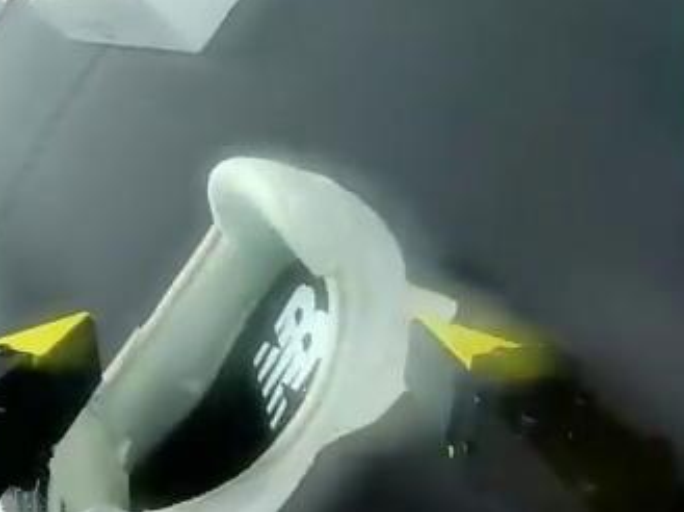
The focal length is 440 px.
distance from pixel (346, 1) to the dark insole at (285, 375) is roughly 0.268 m
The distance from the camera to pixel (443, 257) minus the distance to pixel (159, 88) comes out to -0.145 m.
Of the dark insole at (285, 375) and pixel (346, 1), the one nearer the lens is the dark insole at (285, 375).
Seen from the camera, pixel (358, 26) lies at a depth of 0.280 m.
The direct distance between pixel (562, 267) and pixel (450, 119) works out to 0.103 m.
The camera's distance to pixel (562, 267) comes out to 0.188 m.
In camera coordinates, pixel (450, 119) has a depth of 0.232 m.
